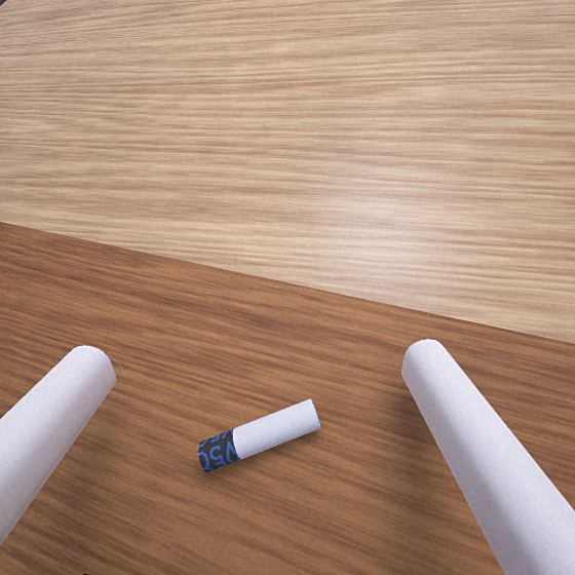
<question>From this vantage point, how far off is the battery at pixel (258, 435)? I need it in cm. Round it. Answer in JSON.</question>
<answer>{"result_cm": 10}</answer>
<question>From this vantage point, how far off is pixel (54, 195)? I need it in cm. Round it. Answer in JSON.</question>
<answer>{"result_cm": 18}</answer>
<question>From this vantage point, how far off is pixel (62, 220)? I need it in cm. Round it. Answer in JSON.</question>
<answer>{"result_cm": 17}</answer>
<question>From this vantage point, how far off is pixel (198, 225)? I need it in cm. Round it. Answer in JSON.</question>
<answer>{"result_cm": 16}</answer>
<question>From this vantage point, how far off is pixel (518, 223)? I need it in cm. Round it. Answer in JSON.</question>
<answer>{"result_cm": 13}</answer>
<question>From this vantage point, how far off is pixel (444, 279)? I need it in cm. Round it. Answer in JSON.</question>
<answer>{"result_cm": 13}</answer>
